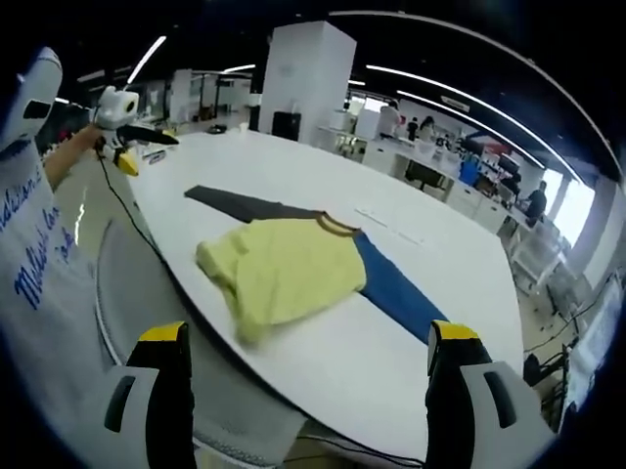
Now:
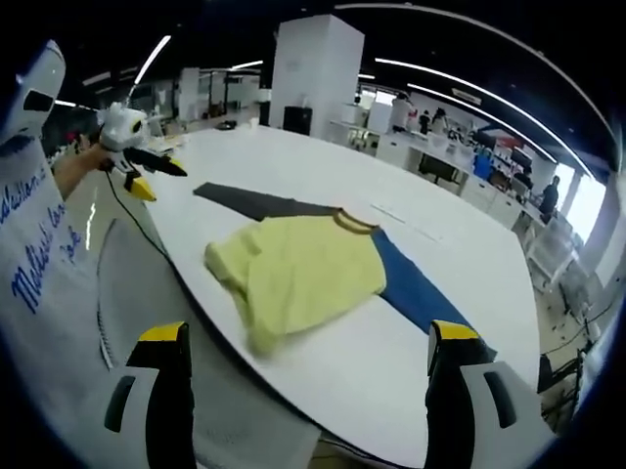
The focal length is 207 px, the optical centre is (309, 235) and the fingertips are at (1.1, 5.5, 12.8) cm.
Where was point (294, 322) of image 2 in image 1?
[279, 315]
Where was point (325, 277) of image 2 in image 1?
[308, 276]
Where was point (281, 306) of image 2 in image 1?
[267, 301]
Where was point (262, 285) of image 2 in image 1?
[250, 282]
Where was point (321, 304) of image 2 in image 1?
[305, 300]
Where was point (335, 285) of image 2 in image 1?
[317, 283]
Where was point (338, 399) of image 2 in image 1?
[322, 388]
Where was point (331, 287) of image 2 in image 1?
[313, 284]
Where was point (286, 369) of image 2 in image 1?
[272, 359]
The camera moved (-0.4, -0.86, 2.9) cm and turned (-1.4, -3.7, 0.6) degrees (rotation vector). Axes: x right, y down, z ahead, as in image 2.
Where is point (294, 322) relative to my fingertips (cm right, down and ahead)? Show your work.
Same point in image 1: (279, 315)
Lens distortion: too large to triangulate
Estimated depth ≈ 27.4 cm
Right of the camera ≈ -2.0 cm
Down from the camera ≈ 12.3 cm
From the fingertips = (right, down, depth) - fingertips = (-2.0, 12.3, 27.4) - (1.1, 5.5, 12.8) = (-3.1, 6.8, 14.6) cm
Is that point where the fingertips would close? no
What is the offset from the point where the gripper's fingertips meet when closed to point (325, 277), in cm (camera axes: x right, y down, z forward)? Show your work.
Same point in image 1: (308, 276)
Lens distortion: small
Corrected for the turn = (308, 276) rotated by (1.4, 3.7, -0.6) degrees = (322, 271)
Parallax in y = 271 - 277 = -6 px, too small to triangulate
Estimated depth ≈ 38.5 cm
Right of the camera ≈ 3.0 cm
Down from the camera ≈ 8.0 cm
From the fingertips = (right, down, depth) - fingertips = (3.0, 8.0, 38.5) - (1.1, 5.5, 12.8) = (1.9, 2.5, 25.7) cm
Is that point where the fingertips would close? no
